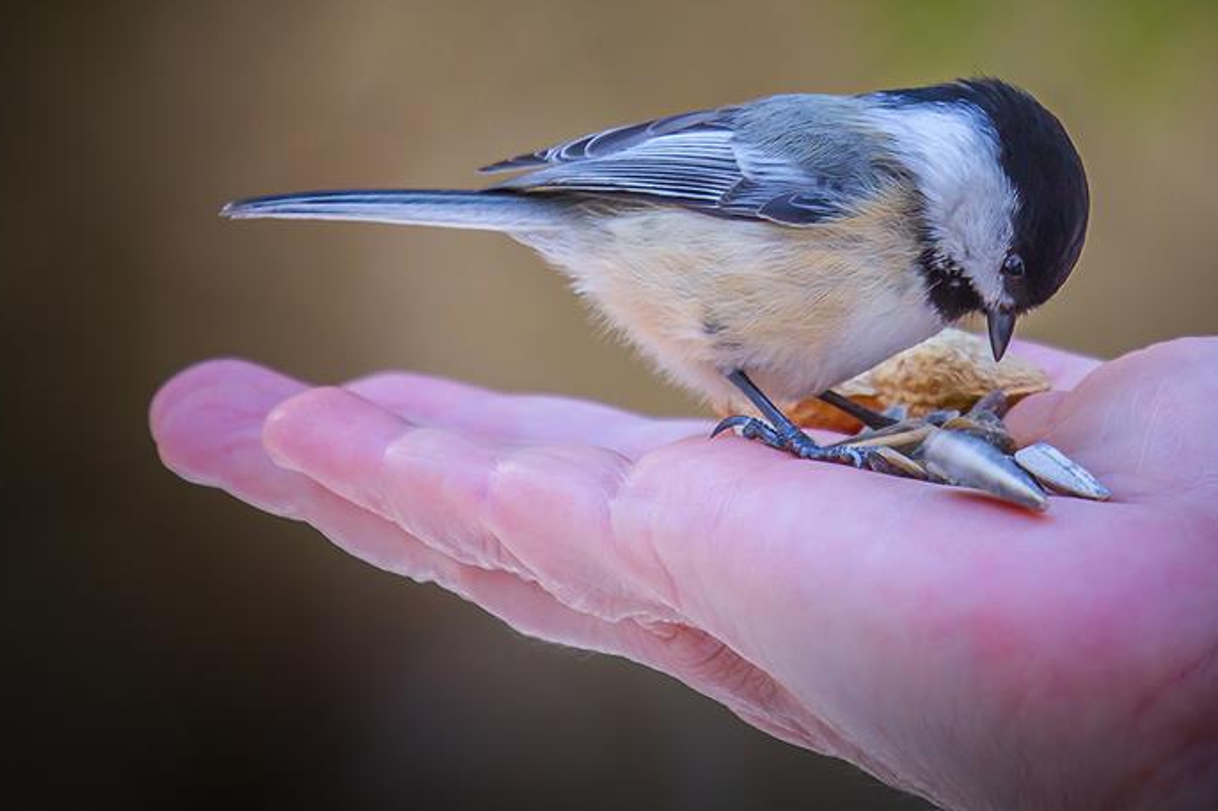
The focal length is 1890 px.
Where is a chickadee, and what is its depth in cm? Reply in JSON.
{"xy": [783, 229], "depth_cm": 25.7}
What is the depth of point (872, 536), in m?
0.208
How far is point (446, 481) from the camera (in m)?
0.246
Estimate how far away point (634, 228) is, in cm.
26.6
